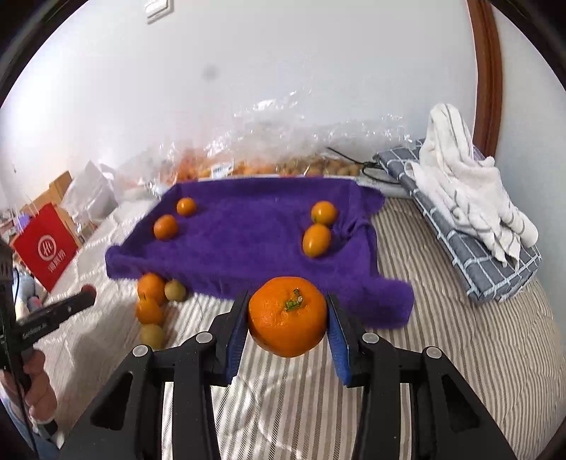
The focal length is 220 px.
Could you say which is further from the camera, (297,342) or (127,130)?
(127,130)

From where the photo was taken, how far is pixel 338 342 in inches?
3.08

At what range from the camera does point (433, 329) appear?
0.166 m

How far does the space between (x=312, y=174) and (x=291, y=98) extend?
0.161 m

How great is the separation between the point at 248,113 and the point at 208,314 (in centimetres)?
40.3

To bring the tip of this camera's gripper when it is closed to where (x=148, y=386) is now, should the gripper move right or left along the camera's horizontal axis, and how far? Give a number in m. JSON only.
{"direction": "left", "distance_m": 0.046}

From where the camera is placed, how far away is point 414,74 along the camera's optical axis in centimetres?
31.4

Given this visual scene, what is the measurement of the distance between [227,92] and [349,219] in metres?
0.402

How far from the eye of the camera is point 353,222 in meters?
0.243

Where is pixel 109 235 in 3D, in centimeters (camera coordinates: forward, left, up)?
(34.7, 37.9, 1.0)

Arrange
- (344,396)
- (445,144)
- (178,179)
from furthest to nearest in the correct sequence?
(178,179) → (445,144) → (344,396)

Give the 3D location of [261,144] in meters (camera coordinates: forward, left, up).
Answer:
(0.411, 0.052, 0.196)

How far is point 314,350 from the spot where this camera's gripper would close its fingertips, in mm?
79

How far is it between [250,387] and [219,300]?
0.102 metres

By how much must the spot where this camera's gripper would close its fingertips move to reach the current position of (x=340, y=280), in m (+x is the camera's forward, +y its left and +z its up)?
(0.055, -0.045, 0.002)

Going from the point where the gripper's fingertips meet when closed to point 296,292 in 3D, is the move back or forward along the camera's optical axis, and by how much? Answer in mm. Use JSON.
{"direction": "back", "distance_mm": 29}

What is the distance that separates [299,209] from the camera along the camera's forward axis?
32.3cm

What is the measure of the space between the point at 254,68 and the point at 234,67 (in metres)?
0.049

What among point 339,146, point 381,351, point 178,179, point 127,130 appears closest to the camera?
point 381,351

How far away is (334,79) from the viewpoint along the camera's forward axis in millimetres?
359

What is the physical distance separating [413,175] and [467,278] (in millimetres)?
170

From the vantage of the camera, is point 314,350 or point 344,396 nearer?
point 344,396

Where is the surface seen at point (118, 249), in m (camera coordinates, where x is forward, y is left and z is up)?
(0.242, 0.241, -0.014)

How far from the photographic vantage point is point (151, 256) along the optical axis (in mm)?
275

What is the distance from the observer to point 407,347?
160 mm

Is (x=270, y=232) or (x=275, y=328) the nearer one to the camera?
(x=275, y=328)

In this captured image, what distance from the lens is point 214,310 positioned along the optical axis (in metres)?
0.213
